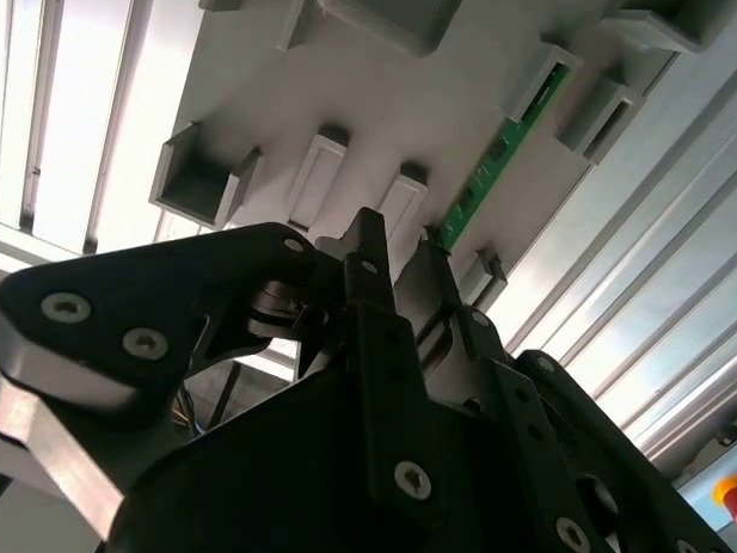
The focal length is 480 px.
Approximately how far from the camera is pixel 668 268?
0.287m

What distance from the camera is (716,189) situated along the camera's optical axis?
0.261m

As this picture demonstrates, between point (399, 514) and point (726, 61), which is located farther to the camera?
point (726, 61)

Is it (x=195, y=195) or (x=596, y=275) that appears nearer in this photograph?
(x=195, y=195)

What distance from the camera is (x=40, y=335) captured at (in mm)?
66

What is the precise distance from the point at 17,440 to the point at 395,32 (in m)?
0.106

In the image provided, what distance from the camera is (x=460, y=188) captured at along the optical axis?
261 mm

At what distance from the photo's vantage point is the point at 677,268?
28.7cm

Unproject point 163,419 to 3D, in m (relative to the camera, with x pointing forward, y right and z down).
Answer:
(0.073, -0.032, 0.022)

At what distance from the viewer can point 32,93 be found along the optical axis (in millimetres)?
249

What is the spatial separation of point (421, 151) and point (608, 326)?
0.575ft

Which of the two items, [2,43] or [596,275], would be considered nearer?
[2,43]

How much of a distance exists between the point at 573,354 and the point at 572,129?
16.1 cm

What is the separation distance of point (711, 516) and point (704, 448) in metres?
0.048

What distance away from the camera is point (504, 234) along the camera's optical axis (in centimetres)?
27.6

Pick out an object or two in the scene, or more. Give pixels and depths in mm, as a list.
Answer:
- ram (502, 146): 233 mm

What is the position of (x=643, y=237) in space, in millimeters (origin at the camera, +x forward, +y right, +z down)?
(278, 162, -23)

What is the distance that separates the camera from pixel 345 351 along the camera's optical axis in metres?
0.093
